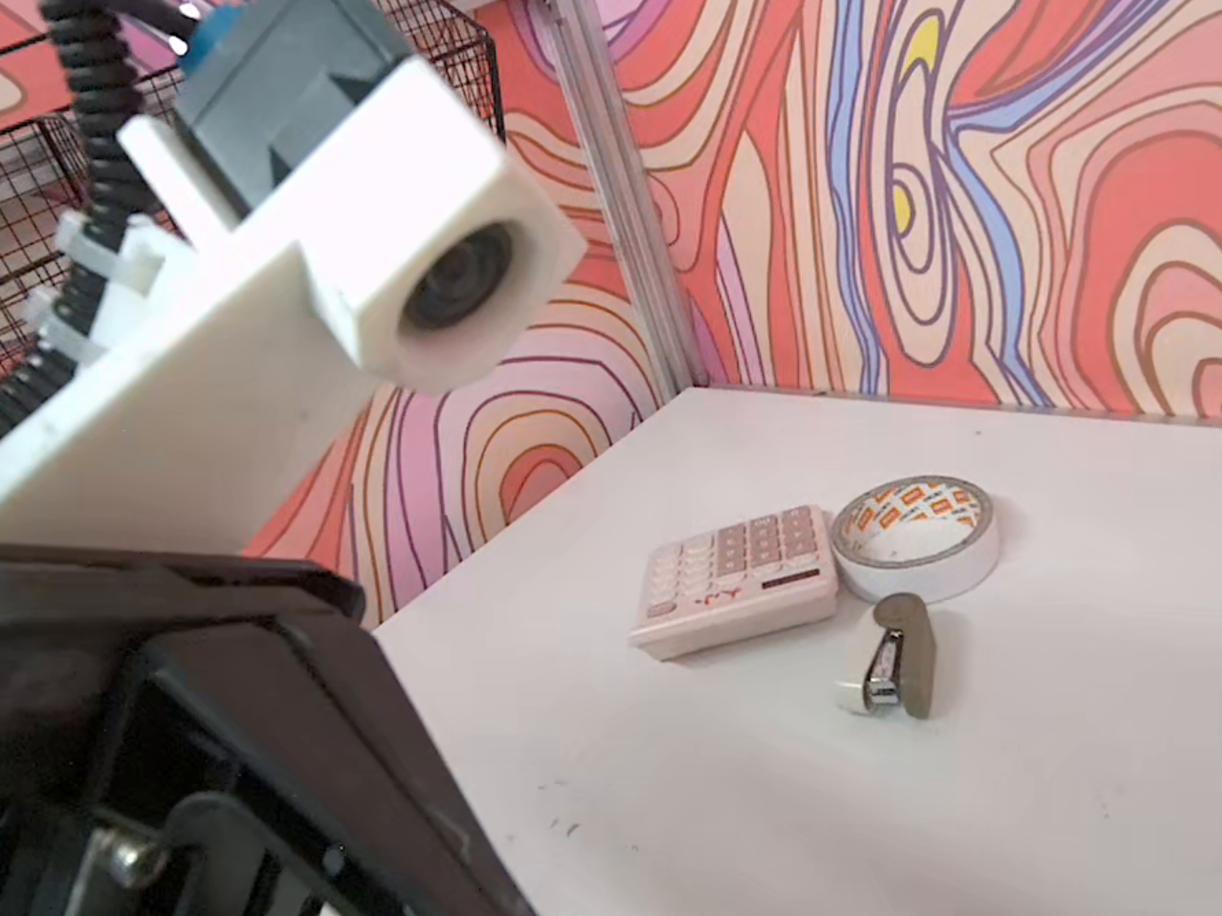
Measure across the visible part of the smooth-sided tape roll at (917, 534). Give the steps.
True span: about 9.3 cm
Opposite edges: (832, 539), (1000, 539)
Apparent span = 1000 - 832 = 168 px
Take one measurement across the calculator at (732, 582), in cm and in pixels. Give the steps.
True span: about 11.6 cm
Opposite edges: (639, 607), (831, 557)
Apparent span = sqrt((831 - 639)^2 + (607 - 557)^2) = 198 px
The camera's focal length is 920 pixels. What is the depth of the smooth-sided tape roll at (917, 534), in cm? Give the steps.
Depth = focal length * true span / apparent span = 920 * 9.3 / 168 = 50.9 cm
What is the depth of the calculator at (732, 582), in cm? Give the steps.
Depth = focal length * true span / apparent span = 920 * 11.6 / 198 = 53.9 cm
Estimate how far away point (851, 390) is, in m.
0.79
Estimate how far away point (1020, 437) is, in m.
0.61
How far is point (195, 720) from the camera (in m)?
0.11
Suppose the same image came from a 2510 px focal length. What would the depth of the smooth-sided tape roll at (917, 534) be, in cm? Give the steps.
Depth = focal length * true span / apparent span = 2510 * 9.3 / 168 = 138.9 cm
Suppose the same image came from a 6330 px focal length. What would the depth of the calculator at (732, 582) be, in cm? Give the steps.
Depth = focal length * true span / apparent span = 6330 * 11.6 / 198 = 370.8 cm
